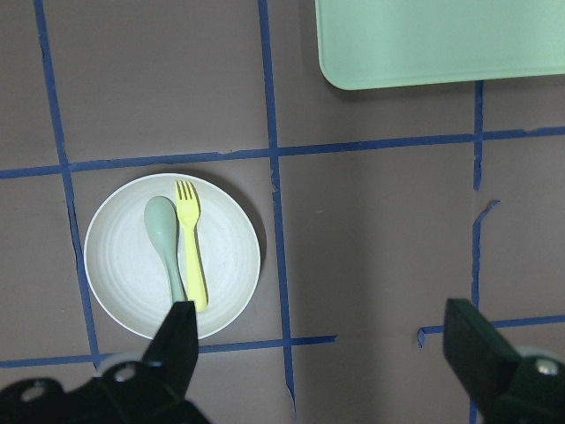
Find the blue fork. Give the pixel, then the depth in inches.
Can't see any blue fork.

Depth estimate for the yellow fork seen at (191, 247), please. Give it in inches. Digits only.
19.4

